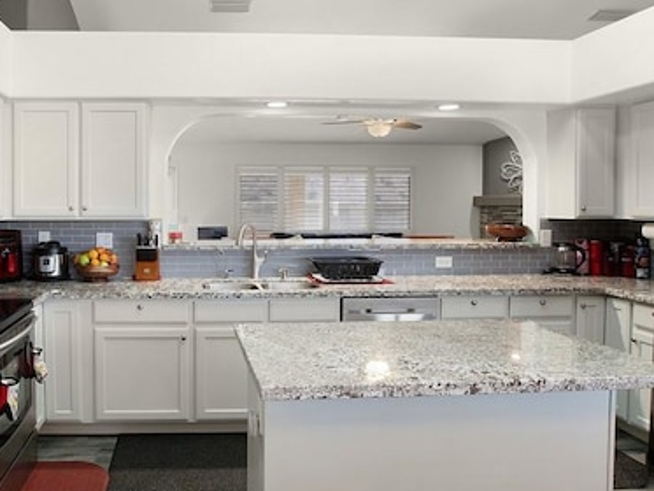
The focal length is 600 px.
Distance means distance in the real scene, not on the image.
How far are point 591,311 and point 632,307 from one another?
0.29 m

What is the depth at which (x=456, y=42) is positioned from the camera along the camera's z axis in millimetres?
3884

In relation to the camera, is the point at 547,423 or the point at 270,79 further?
the point at 270,79

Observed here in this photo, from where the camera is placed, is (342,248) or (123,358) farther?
(342,248)

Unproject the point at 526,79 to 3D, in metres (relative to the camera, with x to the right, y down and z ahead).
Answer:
(1.26, -1.06, 3.96)

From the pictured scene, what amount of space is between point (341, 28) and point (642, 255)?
118 inches

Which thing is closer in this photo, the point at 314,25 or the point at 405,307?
the point at 405,307

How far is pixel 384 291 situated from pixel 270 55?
1.61 metres

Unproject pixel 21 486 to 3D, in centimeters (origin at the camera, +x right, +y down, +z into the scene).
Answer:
(-143, 113, 272)

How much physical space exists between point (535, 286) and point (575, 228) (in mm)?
929

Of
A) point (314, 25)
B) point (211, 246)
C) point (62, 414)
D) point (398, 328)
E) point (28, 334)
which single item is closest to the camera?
point (398, 328)

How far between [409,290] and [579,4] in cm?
283

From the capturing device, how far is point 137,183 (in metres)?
3.68

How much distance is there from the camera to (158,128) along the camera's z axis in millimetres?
3909

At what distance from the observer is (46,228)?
3.87 meters

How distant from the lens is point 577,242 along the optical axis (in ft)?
14.8

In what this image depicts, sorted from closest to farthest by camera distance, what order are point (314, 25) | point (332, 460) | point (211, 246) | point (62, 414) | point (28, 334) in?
point (332, 460) < point (28, 334) < point (62, 414) < point (211, 246) < point (314, 25)

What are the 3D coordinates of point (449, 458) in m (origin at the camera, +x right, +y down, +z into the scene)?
(0.37, 0.65, 1.91)

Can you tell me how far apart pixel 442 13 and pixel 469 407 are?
3979 millimetres

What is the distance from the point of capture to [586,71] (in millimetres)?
3868

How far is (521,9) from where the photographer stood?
195 inches

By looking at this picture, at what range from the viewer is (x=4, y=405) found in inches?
93.2

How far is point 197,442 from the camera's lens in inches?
136
